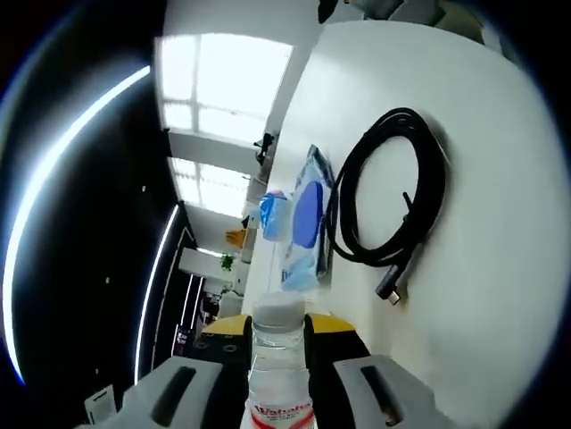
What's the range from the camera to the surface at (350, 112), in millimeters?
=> 221
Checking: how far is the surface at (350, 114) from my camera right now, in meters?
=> 0.219
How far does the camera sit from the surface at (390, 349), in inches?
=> 3.7
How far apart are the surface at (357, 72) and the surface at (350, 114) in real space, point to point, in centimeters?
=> 8.8
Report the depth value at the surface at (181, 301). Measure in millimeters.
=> 4098
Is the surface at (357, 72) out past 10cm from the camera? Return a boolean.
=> true
